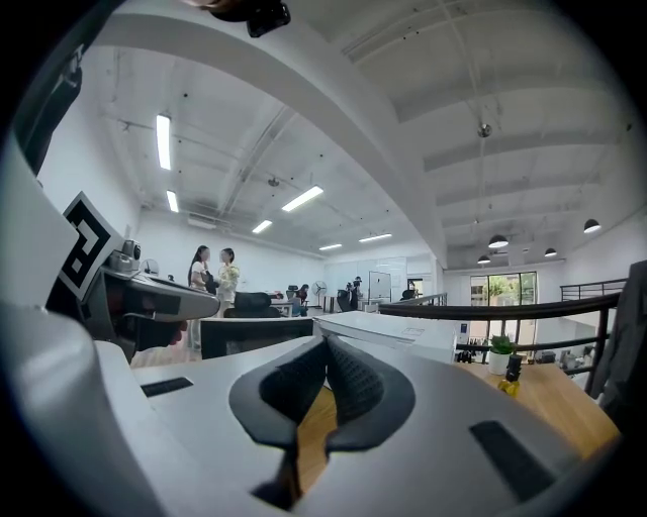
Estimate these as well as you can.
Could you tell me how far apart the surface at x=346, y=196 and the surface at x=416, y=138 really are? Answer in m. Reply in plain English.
Around 2.57 m.

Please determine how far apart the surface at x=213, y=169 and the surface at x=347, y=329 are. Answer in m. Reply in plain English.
Straight line: 4.66 m.

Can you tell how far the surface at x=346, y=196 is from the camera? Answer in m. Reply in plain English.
Looks like 4.57 m.

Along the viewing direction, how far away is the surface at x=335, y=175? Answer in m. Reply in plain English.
I'd say 3.63 m.

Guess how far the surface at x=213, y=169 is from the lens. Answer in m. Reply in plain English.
Around 3.06 m.

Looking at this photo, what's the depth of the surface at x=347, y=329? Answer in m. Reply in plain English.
Approximately 0.46 m.

